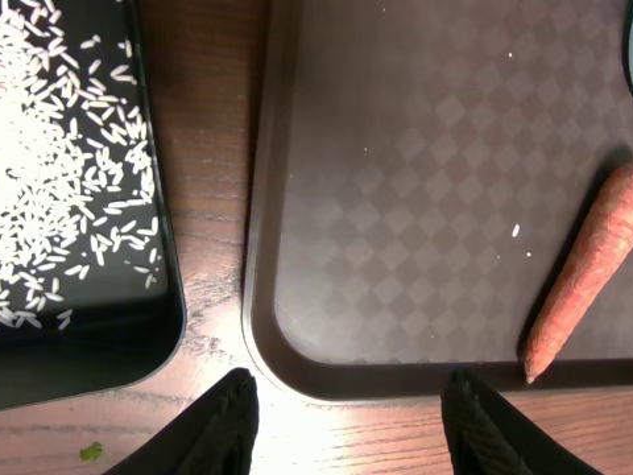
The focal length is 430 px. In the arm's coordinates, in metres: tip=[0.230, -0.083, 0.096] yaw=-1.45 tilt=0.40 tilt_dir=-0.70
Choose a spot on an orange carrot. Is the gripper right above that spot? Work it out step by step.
Orange carrot: pixel (631, 190)
Where the gripper would land: (275, 270)
Gap right in the picture ≈ 0.173 m
Gap up in the picture ≈ 0.035 m
Picture right, in the arm's axes = (cos(yaw), sin(yaw)) = (cos(-1.45), sin(-1.45)) = (0.121, -0.993)
Picture up, in the arm's axes = (-sin(yaw), cos(yaw)) = (0.993, 0.121)
Move = gap right × picture right + gap up × picture up = 0.173 × (0.121, -0.993) + 0.035 × (0.993, 0.121) = (0.056, -0.168) m
Target = tip + move = (0.230, -0.083) + (0.056, -0.168) = (0.286, -0.251) m
Distance to move = √(0.056² + (-0.168)²) = 0.177 m
Lined up (within 0.02 m)? 0.177 ≥ 0.02, so no
